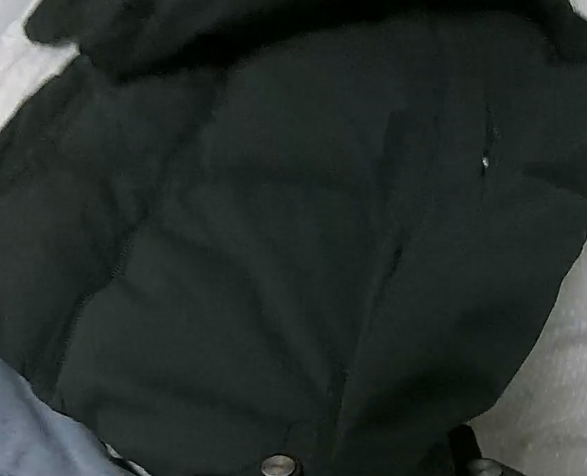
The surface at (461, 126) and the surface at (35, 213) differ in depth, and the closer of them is the surface at (461, 126).
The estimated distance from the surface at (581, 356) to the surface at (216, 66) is 33.6 centimetres.
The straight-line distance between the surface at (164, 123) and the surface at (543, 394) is 32.6 centimetres.
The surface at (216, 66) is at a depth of 33.1 centimetres.
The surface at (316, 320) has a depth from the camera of 20.7 centimetres.
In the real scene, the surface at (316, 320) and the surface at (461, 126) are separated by 13.7 centimetres, point to point.
